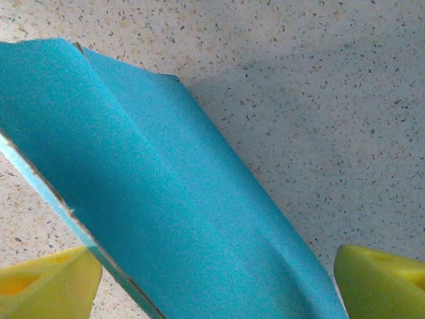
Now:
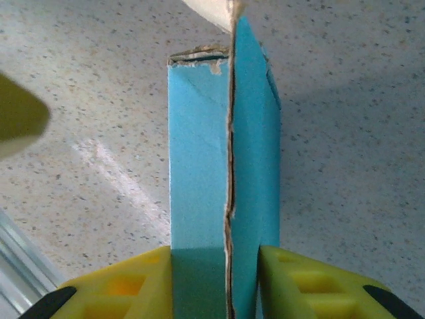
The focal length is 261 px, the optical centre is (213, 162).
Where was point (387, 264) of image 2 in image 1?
[328, 219]
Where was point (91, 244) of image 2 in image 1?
[26, 226]
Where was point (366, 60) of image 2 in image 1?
[306, 28]
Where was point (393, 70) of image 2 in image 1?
[329, 39]
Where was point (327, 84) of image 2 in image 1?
[272, 50]
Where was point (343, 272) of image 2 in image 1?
on the gripper
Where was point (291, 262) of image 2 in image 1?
on the gripper
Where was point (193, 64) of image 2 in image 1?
moved
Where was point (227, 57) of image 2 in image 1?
moved
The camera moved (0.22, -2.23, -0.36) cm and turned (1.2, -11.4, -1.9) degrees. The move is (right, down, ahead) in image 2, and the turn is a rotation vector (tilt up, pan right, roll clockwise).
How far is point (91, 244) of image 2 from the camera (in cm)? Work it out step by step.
In image 1: (26, 226)
Lens distortion: small
With the camera's turn undone = (26, 226) rotated by (-1.2, 11.4, 1.9) degrees = (93, 220)
Disparity in y = 220 − 244 = -24 px
Pixels from centre = 220 − 162 = 58 px
Depth = (focal length × move down − pixels from centre × move ahead) / disparity = (261 × (-2.23) − 58 × (-0.36)) / (-24) = (-582.03 − (-20.88)) / (-24) = -561.15 / (-24) = 23.4 cm
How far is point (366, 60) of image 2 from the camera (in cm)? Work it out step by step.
In image 1: (306, 28)
Lens distortion: small
With the camera's turn undone = (306, 28) rotated by (-1.2, 11.4, 1.9) degrees = (373, 26)
Disparity in y = 26 − 60 = -34 px
Pixels from centre = 26 − 162 = -136 px
Depth = (focal length × move down − pixels from centre × move ahead) / disparity = (261 × (-2.23) − (-136) × (-0.36)) / (-34) = (-582.03 − 48.96) / (-34) = -630.99 / (-34) = 18.6 cm
